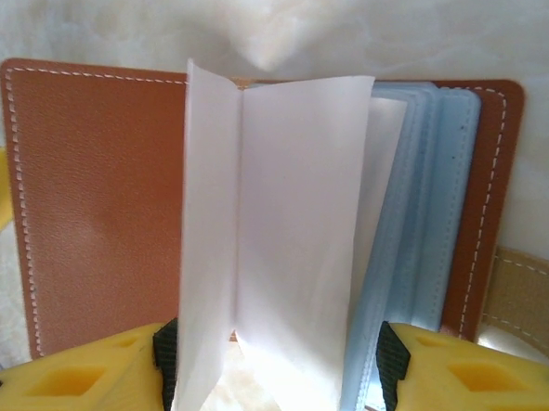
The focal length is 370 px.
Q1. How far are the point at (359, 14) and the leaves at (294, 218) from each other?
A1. Roughly 6.3 centimetres.

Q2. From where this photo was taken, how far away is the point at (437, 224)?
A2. Roughly 9.4 centimetres.

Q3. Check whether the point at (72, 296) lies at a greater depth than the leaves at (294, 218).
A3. Yes.

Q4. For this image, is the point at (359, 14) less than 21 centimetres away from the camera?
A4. Yes.

